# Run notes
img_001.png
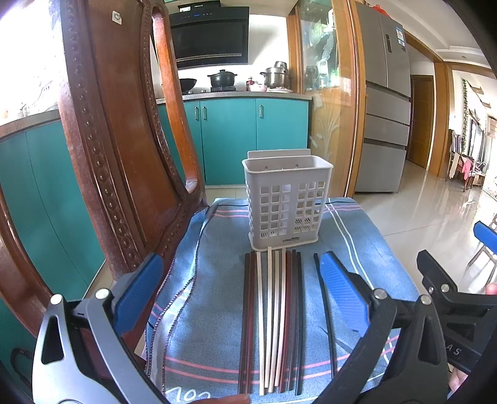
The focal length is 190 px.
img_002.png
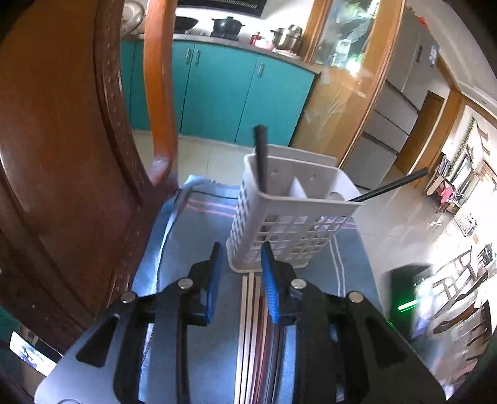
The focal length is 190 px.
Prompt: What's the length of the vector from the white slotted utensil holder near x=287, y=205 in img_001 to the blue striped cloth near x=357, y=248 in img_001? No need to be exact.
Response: 18 cm

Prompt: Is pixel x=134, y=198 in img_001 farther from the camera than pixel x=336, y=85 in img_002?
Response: no

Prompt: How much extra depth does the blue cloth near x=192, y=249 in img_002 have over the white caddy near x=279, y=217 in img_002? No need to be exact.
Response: 8 cm

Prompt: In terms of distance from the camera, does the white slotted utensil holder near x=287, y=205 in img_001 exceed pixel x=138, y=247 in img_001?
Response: yes

